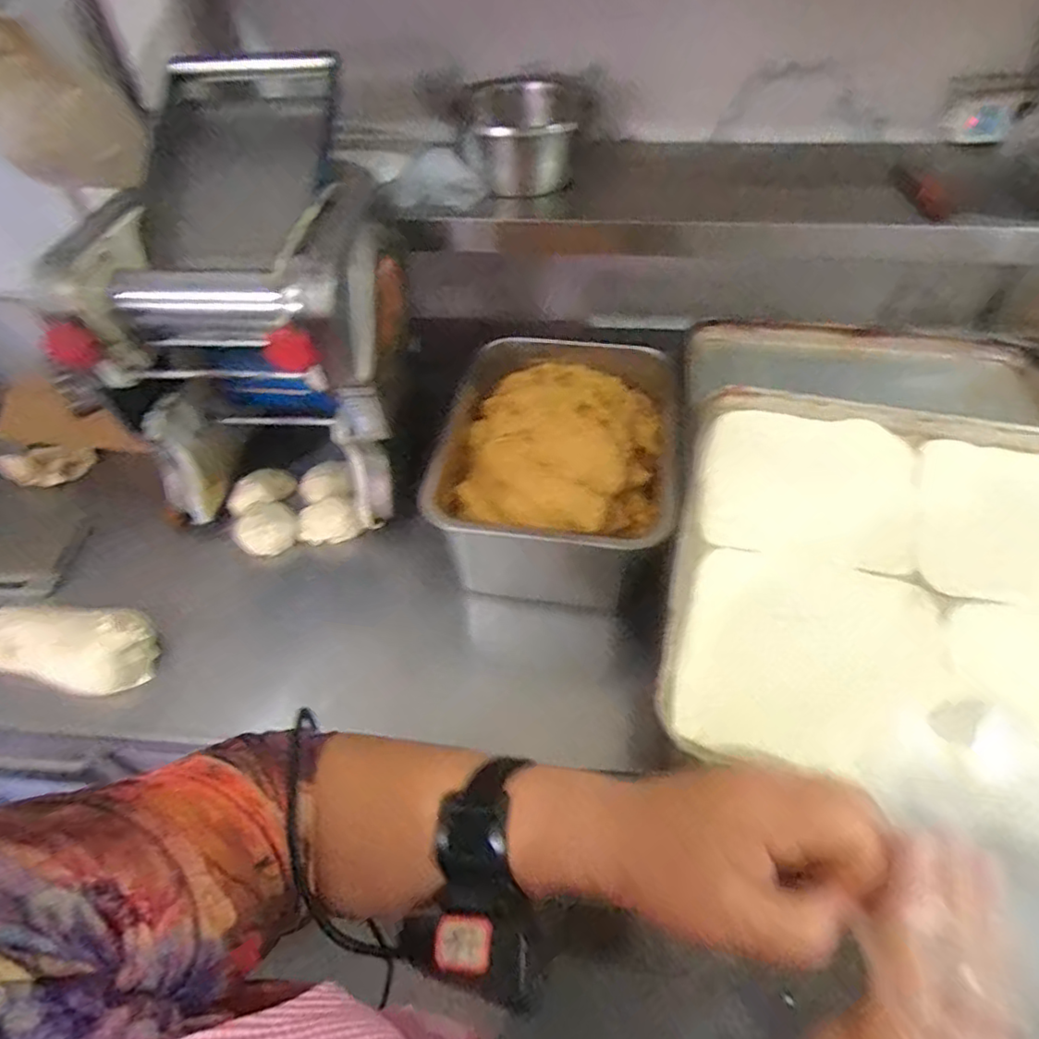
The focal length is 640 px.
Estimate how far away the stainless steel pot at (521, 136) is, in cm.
83.8
